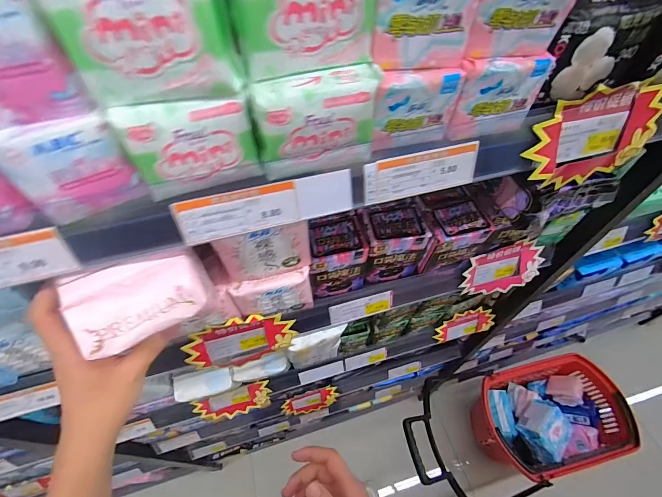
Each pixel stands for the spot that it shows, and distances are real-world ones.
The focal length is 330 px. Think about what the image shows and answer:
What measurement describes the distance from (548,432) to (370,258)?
1149 mm

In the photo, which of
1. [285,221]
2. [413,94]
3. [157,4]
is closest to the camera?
[157,4]

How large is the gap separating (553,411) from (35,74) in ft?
4.957

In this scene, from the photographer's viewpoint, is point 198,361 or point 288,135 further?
point 198,361

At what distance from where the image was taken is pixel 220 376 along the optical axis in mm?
574

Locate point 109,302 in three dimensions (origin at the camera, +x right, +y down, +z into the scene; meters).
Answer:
(-0.172, 0.042, 0.256)

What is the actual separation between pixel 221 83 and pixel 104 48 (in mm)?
60

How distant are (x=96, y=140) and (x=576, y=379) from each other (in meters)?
1.712

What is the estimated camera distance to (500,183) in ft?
1.317

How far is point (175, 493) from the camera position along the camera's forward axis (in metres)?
1.272

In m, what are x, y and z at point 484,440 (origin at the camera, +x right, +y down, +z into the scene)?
(0.651, 0.812, 1.390)

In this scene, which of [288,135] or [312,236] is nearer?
[288,135]

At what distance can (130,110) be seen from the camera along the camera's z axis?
0.201 meters

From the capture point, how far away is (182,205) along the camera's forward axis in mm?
248

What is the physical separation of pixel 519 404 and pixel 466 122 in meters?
1.336

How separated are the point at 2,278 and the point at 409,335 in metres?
0.661

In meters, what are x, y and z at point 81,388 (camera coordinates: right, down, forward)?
(-0.212, 0.119, 0.279)

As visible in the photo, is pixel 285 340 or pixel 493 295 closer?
pixel 285 340

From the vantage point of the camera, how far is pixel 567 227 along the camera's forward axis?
1.676 ft

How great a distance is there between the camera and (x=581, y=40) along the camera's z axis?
10.27 inches

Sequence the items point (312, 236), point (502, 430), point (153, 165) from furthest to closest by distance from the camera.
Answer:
1. point (502, 430)
2. point (312, 236)
3. point (153, 165)

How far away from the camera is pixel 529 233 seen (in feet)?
1.635

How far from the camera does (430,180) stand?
29.6cm
